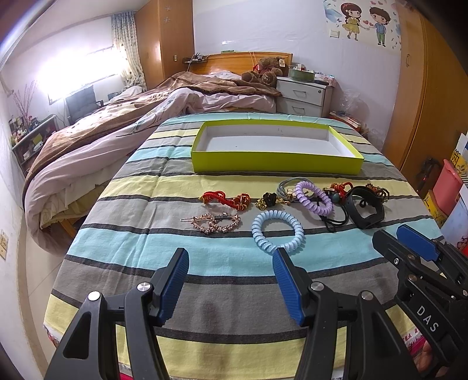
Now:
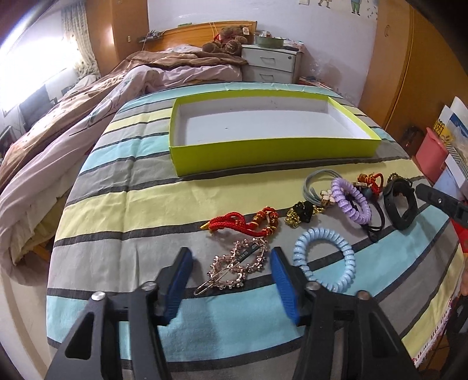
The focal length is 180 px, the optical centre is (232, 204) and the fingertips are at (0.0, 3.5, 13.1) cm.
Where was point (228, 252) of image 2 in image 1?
[209, 214]
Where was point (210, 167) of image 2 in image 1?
[216, 168]
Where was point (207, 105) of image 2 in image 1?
[228, 129]
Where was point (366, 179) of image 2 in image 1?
[335, 186]
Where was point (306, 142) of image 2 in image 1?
[289, 156]
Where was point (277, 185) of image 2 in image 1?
[258, 184]
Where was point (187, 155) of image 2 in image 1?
[201, 157]
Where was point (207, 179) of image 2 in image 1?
[212, 175]
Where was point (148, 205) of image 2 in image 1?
[170, 185]
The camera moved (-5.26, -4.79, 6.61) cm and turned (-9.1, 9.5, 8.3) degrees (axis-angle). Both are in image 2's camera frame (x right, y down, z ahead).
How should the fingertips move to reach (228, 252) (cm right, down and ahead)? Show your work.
Match in image 1: (209, 214)
Lens distortion: small
Corrected for the turn = (209, 214) rotated by (9.1, -9.5, -8.3) degrees = (177, 191)
Disparity in y = 191 - 252 = -61 px
Pixels from centre = 191 - 204 = -13 px
Depth = (focal length · move down - pixels from centre · move ahead) / disparity = (180 · (-4.79) - (-13) · 6.61) / (-61) = (-862.2 - (-85.93)) / (-61) = -776.27 / (-61) = 12.7 cm
Right of the camera = (x - centre x) · depth / focal length = (228 - 232) · 12.7 / 180 = -0.3 cm
Down from the camera = (y - centre y) · depth / focal length = (252 - 204) · 12.7 / 180 = 3.4 cm
From the fingertips = (right, down, depth) - fingertips = (-0.3, 3.4, 12.7) - (0.0, 3.5, 13.1) = (-0.3, -0.1, -0.4) cm
If I closed now, would that point be between the fingertips? yes
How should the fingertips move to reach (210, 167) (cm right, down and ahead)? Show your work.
Match in image 1: (216, 168)
Lens distortion: small
Corrected for the turn = (216, 168) rotated by (9.1, -9.5, -8.3) degrees = (176, 141)
Disparity in x = 176 - 210 = -34 px
Pixels from centre = 176 - 232 = -56 px
Depth = (focal length · move right - pixels from centre · move ahead) / disparity = (180 · (-5.26) - (-56) · 6.61) / (-34) = (-946.8 - (-370.16)) / (-34) = -576.64 / (-34) = 17.0 cm
Right of the camera = (x - centre x) · depth / focal length = (210 - 232) · 17.0 / 180 = -2.1 cm
Down from the camera = (y - centre y) · depth / focal length = (167 - 204) · 17.0 / 180 = -3.5 cm
From the fingertips = (right, down, depth) - fingertips = (-2.1, -3.5, 17.0) - (0.0, 3.5, 13.1) = (-2.1, -7.0, 3.9) cm
If I closed now, would that point be between the fingertips? no
